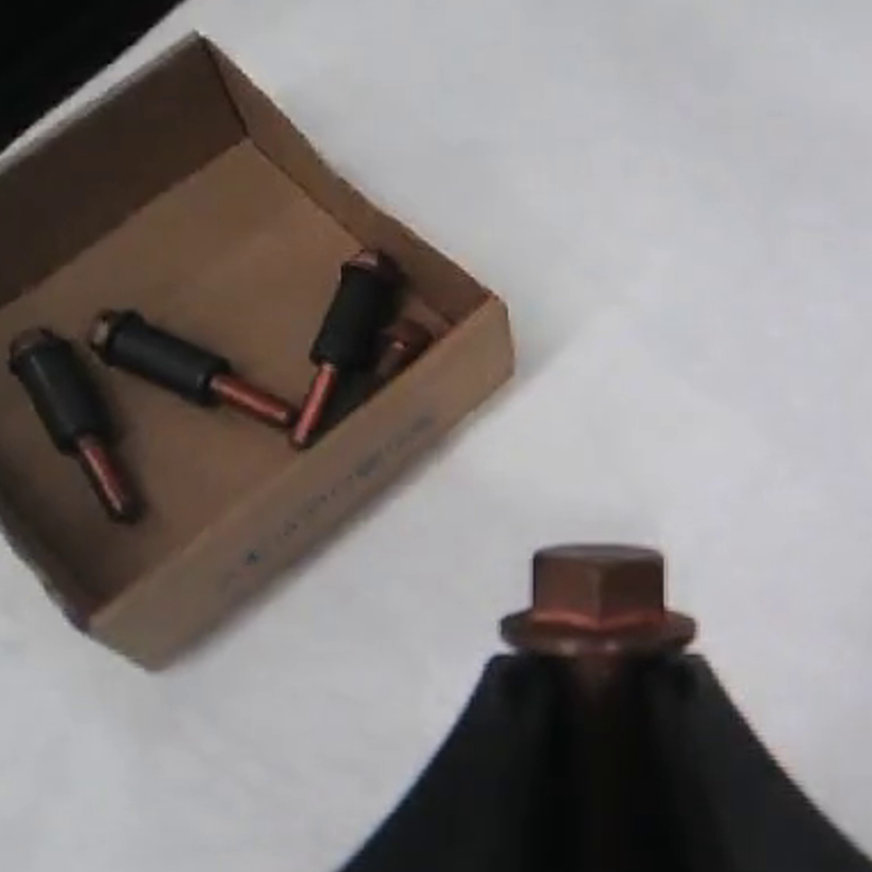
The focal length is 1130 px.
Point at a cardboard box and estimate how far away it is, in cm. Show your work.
Position in the image: (307, 474)
Endpoints: (16, 151), (342, 525)
Size in the image = √((342 − 16)² + (525 − 151)²) = 496 px
Actual size ≈ 14.5 cm
Distance from the camera = focal length × actual size / size in the image = 1130 × 14.5 / 496 = 33.0 cm
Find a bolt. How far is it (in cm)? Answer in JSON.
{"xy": [596, 600], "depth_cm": 11.0}
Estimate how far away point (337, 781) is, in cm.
32.4
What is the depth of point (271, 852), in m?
0.317
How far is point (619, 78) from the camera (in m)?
0.403
